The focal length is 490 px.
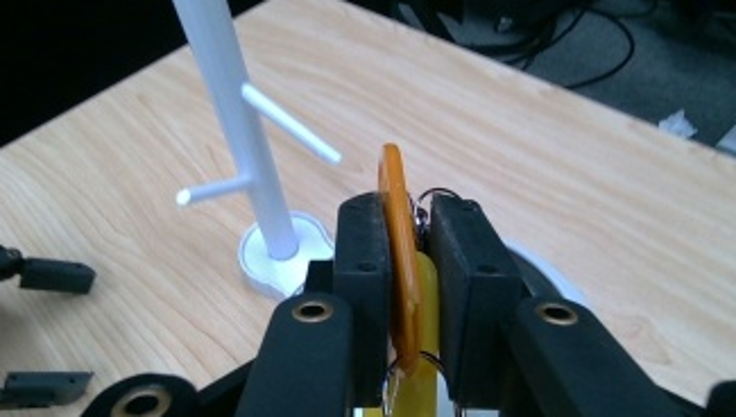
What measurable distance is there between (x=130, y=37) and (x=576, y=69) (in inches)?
48.18

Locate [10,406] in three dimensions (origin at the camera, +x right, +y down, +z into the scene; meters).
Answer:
(-0.182, 0.101, 0.246)

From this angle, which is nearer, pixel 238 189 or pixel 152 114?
pixel 238 189

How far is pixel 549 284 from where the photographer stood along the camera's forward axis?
0.166m

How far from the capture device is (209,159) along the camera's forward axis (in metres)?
0.397

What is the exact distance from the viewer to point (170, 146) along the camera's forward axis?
412mm

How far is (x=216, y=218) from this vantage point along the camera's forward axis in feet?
1.167

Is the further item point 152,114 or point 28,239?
point 152,114

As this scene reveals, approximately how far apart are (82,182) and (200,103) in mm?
120

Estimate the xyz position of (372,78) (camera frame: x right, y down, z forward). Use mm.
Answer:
(4, -117, 445)

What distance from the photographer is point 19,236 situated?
0.363 metres

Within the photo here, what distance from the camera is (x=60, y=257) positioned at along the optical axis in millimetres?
346

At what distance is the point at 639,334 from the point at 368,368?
0.807 ft

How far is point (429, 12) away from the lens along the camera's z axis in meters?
1.352

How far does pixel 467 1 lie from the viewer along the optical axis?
1.542 metres

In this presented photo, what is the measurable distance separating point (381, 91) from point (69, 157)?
0.273 metres

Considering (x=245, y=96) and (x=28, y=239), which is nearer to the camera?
(x=245, y=96)

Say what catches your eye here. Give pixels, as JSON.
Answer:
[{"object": "flat orange tag", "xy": [392, 182]}]
